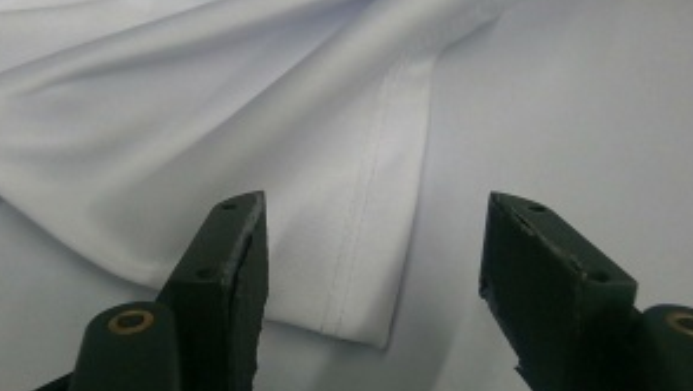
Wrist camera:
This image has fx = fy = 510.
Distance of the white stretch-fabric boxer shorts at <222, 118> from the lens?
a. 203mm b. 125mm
b. 125mm
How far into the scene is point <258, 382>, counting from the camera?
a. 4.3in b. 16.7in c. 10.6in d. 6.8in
a. 4.3in
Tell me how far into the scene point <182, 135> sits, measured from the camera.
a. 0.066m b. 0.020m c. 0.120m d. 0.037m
c. 0.120m
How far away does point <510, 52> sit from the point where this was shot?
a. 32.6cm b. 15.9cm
b. 15.9cm
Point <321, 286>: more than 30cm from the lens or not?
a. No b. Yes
a. No
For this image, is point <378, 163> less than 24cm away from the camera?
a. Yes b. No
a. Yes
